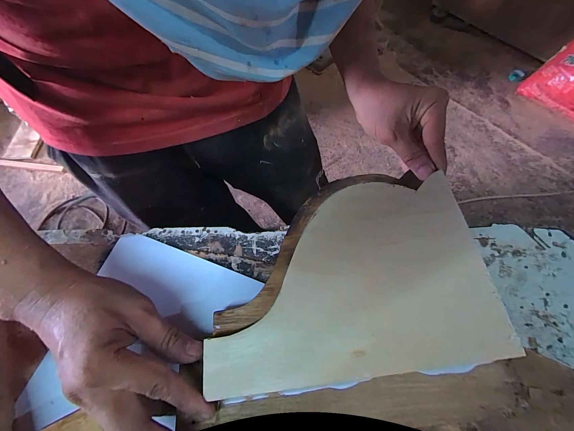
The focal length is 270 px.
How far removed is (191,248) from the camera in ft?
0.993

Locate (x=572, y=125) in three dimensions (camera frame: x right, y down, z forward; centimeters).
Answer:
(131.2, -41.6, 122.8)

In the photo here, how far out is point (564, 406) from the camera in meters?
0.212

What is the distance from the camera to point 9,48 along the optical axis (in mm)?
256

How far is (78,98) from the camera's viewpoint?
0.308m

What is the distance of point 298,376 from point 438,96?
0.285 meters

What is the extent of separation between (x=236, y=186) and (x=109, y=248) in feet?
1.183

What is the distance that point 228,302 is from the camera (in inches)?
10.60

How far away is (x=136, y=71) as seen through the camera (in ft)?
1.016

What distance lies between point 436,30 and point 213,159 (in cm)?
178.8

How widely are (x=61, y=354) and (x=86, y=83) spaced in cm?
28.0

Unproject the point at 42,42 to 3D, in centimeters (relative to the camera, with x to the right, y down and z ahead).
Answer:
(-21.0, -14.8, 22.9)

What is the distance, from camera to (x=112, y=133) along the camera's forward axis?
1.178 feet

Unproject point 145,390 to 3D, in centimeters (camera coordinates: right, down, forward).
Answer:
(-9.9, 12.2, 18.6)

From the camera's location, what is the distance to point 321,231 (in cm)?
25.0

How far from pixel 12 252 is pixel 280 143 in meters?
0.374

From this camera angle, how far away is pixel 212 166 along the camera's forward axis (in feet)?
1.619

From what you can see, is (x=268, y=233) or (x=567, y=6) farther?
(x=567, y=6)

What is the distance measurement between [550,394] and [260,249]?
27.8cm

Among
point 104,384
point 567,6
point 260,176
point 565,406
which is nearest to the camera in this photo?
point 104,384

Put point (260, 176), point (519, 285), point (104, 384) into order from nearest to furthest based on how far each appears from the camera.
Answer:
point (104, 384) < point (519, 285) < point (260, 176)

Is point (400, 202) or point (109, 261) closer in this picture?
point (400, 202)

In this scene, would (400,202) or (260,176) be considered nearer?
(400,202)
